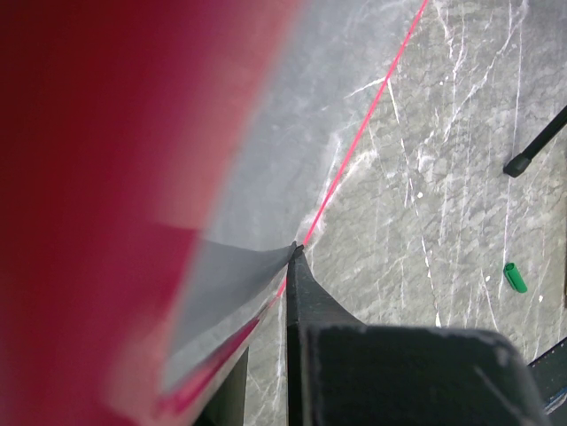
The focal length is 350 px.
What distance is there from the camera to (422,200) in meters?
0.357

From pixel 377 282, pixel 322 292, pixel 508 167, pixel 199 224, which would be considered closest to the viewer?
pixel 322 292

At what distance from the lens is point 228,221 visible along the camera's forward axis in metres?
0.275

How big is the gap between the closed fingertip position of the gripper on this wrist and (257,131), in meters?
0.161

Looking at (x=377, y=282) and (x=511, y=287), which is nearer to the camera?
(x=377, y=282)

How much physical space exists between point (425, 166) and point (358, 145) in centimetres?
8.5

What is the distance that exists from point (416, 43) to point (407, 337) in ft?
1.265

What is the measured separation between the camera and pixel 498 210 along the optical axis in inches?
15.89

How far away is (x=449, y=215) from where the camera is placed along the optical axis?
1.222 feet

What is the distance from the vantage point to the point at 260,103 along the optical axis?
285mm

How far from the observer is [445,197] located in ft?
1.212

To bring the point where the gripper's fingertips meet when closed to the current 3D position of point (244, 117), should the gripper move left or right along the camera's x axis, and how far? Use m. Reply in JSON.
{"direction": "left", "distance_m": 0.025}

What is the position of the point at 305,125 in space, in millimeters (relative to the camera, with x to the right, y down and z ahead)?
(20, -78, 301)

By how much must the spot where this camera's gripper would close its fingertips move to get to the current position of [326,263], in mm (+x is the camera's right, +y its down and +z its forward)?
(46, 26, 165)

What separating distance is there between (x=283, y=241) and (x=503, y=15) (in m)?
0.375

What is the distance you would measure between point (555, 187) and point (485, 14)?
0.237m

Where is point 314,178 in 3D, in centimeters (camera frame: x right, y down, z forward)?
(2.9, -3.2, 30.7)

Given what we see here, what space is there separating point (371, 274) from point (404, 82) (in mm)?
192

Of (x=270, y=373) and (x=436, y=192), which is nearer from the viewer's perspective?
(x=270, y=373)

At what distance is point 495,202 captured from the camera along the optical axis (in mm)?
401

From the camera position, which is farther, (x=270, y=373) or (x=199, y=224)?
(x=270, y=373)

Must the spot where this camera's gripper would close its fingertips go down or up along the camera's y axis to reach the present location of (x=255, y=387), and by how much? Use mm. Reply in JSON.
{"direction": "down", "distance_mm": 127}

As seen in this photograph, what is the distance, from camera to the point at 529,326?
1.421ft

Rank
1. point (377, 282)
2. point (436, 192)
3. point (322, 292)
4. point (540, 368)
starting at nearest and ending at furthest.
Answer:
point (322, 292) < point (377, 282) < point (436, 192) < point (540, 368)

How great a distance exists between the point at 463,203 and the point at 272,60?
256 mm

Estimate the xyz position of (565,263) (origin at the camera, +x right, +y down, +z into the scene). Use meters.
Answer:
(0.380, 0.064, 0.460)

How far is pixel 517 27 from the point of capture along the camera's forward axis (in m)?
0.409
